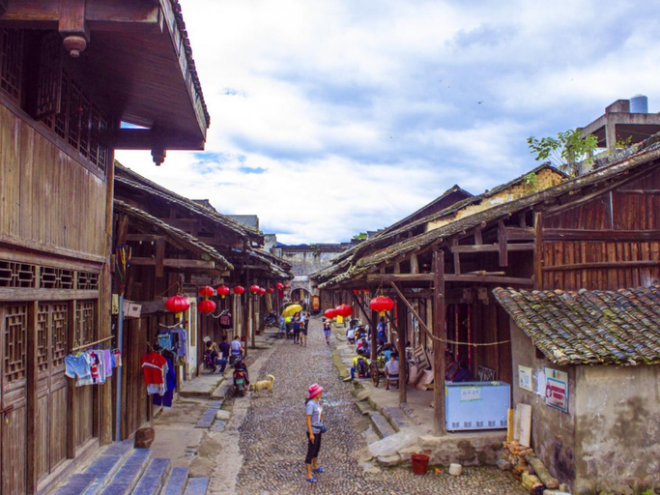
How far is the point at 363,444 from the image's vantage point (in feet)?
41.4

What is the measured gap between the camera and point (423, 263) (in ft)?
46.3

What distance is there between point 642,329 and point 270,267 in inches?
622

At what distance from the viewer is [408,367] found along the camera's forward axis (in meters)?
18.9

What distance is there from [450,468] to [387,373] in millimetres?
6921

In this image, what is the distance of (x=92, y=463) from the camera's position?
28.1ft

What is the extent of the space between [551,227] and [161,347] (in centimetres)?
928

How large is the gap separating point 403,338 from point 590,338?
231 inches

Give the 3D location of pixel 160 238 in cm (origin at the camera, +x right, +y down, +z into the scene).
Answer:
(-325, -18, 1060)

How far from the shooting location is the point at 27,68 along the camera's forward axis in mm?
6783

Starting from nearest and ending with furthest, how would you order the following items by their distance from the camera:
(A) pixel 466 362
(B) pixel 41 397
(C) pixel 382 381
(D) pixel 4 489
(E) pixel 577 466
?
(D) pixel 4 489 < (B) pixel 41 397 < (E) pixel 577 466 < (A) pixel 466 362 < (C) pixel 382 381

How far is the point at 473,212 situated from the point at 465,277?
8.76 meters

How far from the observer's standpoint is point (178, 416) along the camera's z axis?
1427 cm

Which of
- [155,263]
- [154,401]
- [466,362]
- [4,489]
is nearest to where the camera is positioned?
[4,489]

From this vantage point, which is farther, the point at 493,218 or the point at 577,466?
the point at 493,218

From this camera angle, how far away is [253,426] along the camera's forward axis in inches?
556

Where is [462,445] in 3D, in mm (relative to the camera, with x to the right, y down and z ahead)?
(2593, 3870, 10790)

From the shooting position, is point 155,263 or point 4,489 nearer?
point 4,489

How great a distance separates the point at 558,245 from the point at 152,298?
29.7 ft

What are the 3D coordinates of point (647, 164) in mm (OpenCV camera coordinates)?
(6735, -1750, 11662)

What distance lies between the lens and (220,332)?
79.7ft

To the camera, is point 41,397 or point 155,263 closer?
point 41,397

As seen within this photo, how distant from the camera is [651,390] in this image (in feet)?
30.5
